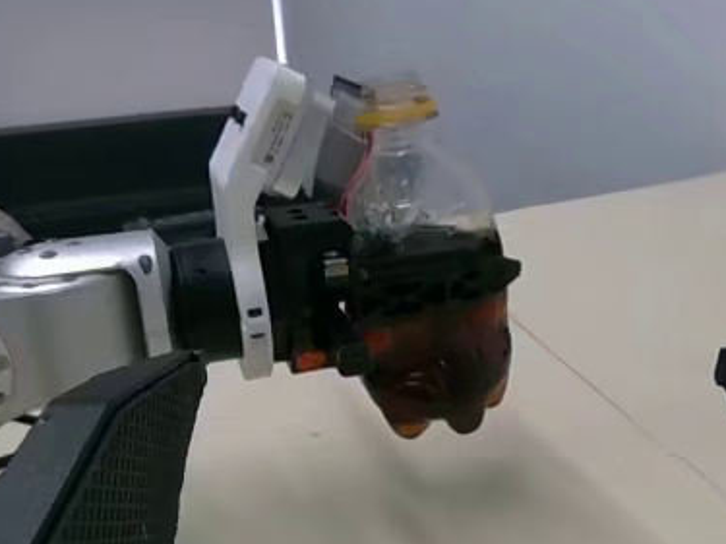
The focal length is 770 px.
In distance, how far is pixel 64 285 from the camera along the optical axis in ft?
0.865

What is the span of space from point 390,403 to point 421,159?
101 millimetres

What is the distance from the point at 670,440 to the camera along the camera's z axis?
395mm

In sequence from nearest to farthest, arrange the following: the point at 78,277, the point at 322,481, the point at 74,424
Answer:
1. the point at 74,424
2. the point at 78,277
3. the point at 322,481

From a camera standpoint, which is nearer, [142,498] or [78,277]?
[142,498]

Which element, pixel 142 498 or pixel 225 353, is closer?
pixel 142 498

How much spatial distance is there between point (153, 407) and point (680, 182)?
0.787 meters

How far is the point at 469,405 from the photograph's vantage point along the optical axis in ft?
1.054

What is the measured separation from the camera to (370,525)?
1.138 feet

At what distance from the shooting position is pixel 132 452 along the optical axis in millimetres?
77

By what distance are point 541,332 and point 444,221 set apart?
9.72 inches

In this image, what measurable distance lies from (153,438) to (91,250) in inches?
8.40

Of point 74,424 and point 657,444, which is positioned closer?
point 74,424

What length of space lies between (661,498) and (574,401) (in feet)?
0.294

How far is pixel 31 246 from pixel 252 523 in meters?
0.158

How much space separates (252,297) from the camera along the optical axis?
0.283 m

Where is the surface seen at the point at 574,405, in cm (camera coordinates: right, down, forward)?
(12.0, 7.5, 43.1)

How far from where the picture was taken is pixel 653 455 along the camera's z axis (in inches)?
15.13

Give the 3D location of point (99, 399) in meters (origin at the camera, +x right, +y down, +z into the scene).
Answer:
(-0.026, 0.013, 0.078)

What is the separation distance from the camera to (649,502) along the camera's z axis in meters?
0.353

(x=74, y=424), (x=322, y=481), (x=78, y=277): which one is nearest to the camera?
(x=74, y=424)

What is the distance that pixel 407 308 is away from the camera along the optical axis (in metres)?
0.296

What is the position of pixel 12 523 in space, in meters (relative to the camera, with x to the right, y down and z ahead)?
(-0.028, 0.020, 0.062)
